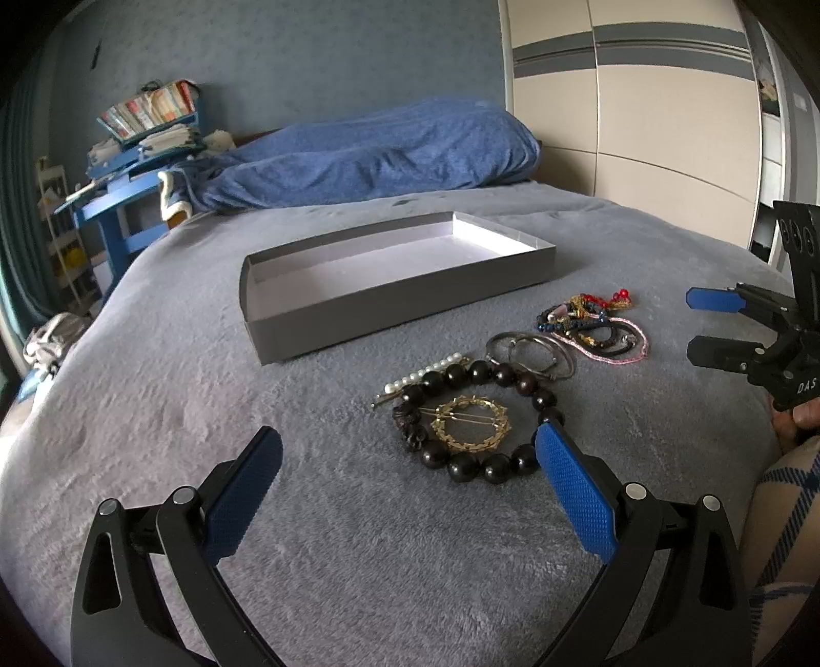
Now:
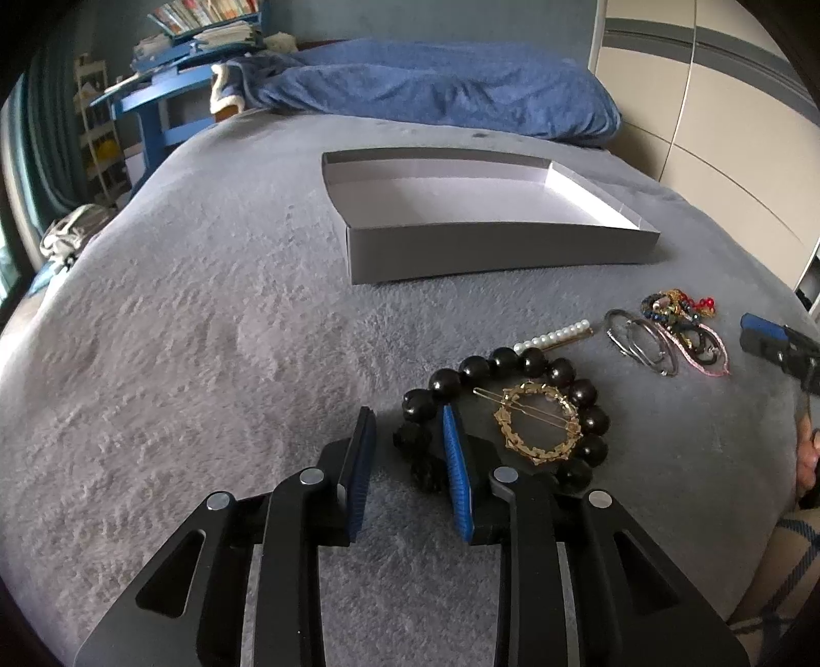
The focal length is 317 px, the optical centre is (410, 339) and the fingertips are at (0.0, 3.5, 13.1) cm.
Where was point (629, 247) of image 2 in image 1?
[527, 269]
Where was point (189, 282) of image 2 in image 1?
[149, 379]
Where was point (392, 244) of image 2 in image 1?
[281, 328]
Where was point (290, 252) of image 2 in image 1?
[222, 346]
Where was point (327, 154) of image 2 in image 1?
[250, 257]
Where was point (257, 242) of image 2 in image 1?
[198, 342]
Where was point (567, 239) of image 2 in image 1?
[456, 281]
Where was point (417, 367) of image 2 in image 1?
[305, 417]
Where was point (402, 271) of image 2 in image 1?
[299, 347]
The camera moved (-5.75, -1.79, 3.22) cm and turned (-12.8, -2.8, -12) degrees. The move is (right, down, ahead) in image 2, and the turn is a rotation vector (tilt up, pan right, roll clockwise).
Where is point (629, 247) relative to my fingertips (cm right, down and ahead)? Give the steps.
In image 1: (527, 269)
Lens distortion: too large to triangulate
Estimated depth ≈ 21.6 cm
Right of the camera ≈ 18.8 cm
Down from the camera ≈ -7.9 cm
Offset = (right, down, depth) - fingertips = (18.8, -7.9, 21.6) - (0.0, 3.5, 13.1) = (18.8, -11.4, 8.5) cm
Between the fingers? no
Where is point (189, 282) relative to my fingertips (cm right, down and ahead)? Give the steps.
In image 1: (149, 379)
Lens distortion: too large to triangulate
Estimated depth ≈ 17.0 cm
Right of the camera ≈ -14.6 cm
Down from the camera ≈ -3.8 cm
Offset = (right, down, depth) - fingertips = (-14.6, -3.8, 17.0) - (0.0, 3.5, 13.1) = (-14.6, -7.3, 3.9) cm
Between the fingers? no
